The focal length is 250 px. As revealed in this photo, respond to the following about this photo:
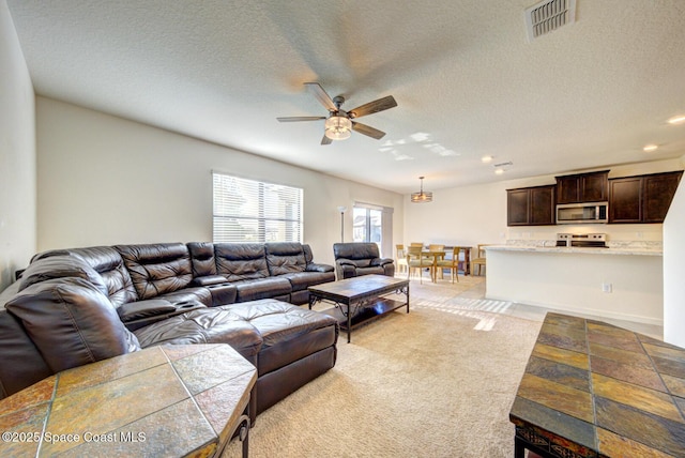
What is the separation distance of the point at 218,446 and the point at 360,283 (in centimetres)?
296

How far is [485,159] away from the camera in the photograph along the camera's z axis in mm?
4758

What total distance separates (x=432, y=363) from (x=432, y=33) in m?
2.66

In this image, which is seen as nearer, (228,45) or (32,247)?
(228,45)

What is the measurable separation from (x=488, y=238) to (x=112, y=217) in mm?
7903

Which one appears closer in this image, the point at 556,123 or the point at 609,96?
the point at 609,96

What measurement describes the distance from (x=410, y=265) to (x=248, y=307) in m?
4.67

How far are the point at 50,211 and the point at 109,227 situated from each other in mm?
500

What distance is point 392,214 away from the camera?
8195mm

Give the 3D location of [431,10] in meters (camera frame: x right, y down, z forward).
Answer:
(0.55, -1.36, 1.56)

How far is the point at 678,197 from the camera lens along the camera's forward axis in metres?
2.25

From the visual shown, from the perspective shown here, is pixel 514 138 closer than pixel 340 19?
No

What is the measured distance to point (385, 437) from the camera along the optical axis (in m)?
1.48

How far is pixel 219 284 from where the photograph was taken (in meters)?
3.29

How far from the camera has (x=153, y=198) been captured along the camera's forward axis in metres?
3.41

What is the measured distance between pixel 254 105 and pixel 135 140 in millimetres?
1779

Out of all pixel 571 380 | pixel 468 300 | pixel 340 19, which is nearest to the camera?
pixel 571 380

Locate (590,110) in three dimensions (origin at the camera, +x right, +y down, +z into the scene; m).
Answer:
(2.77, -1.32, 2.82)

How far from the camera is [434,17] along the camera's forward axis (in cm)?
162

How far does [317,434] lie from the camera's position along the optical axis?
1.49 meters

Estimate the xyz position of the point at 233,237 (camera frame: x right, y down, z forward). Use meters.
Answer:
(-1.86, 0.14, 4.32)

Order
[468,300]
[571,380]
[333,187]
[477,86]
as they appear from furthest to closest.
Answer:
1. [333,187]
2. [468,300]
3. [477,86]
4. [571,380]

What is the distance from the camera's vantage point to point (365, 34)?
1759mm
